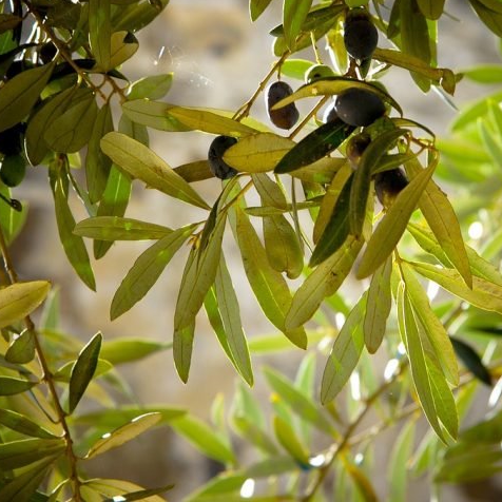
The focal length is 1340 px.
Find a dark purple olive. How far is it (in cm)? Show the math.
Location: (360, 35)
Opposite edges: (356, 10), (363, 59)
Size in the image = √((363 − 356)² + (59 − 10)²) = 49 px
Physical size ≈ 1.9 cm
Depth = focal length × physical size / size in the image = 1340 × 1.9 / 49 = 52.0 cm
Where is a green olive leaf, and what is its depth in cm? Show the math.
Location: (148, 168)
Opposite edges: (102, 137), (209, 208)
Size in the image = √((209 − 102)² + (208 − 137)²) = 128 px
Physical size ≈ 4.9 cm
Depth = focal length × physical size / size in the image = 1340 × 4.9 / 128 = 51.3 cm
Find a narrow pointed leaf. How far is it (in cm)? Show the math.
Location: (265, 278)
Opposite edges: (235, 208), (300, 347)
Size in the image = √((300 − 235)² + (347 − 208)²) = 153 px
Physical size ≈ 6.0 cm
Depth = focal length × physical size / size in the image = 1340 × 6.0 / 153 = 52.5 cm
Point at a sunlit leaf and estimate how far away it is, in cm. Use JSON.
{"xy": [481, 293], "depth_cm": 50.9}
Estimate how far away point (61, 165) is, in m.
0.563
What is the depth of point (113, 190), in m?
0.558
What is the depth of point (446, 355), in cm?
53.2
